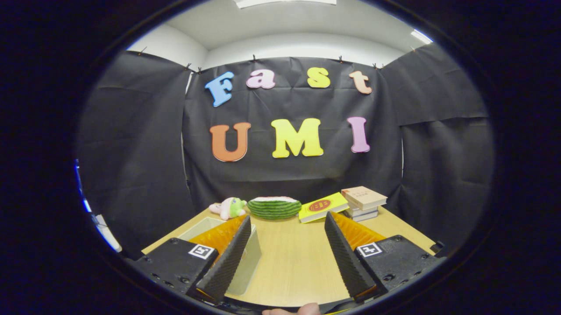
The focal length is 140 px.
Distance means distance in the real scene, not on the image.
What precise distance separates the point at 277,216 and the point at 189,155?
0.847 m

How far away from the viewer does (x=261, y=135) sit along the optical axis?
92.4 centimetres

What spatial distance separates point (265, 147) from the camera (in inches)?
36.55

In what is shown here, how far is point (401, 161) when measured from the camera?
0.820m

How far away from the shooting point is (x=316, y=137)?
89.9 cm

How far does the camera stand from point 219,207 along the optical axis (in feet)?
2.348

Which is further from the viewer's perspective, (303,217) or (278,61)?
(278,61)

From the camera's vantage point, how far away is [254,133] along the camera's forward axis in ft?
3.037

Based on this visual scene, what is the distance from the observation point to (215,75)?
2.965 feet

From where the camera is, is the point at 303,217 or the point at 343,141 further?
the point at 343,141

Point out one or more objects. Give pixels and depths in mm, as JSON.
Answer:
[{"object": "watermelon toy", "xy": [274, 207], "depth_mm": 684}]

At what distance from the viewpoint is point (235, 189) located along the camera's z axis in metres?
0.966

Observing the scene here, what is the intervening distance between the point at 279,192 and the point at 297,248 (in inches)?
20.62

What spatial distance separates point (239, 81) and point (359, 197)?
3.994 ft

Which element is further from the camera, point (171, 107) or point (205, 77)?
point (205, 77)

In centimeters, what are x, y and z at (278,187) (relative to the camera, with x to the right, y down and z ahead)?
(-3.8, 22.0, 94.2)

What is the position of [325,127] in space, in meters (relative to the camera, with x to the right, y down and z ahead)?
(0.270, -0.238, 0.889)

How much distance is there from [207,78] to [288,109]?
829 millimetres
